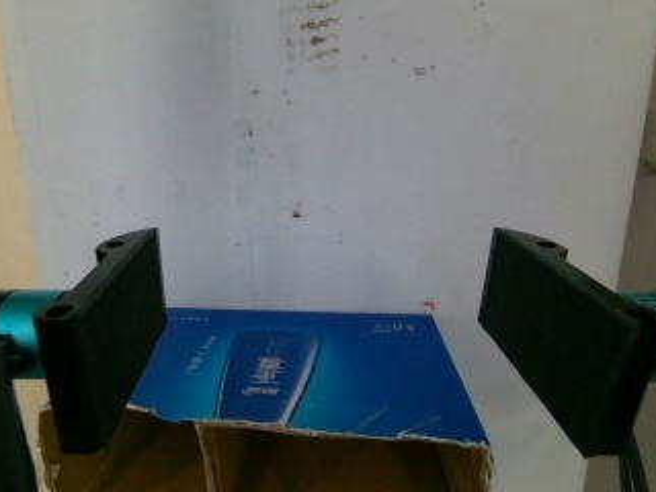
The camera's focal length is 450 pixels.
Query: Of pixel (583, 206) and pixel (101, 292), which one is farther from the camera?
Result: pixel (583, 206)
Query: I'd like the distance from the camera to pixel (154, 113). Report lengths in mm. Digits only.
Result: 350
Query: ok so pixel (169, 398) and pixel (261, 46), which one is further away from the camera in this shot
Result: pixel (261, 46)
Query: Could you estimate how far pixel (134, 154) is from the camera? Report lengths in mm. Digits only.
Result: 358
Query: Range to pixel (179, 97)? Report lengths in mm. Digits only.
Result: 346
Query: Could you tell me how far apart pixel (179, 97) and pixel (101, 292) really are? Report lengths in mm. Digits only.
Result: 311
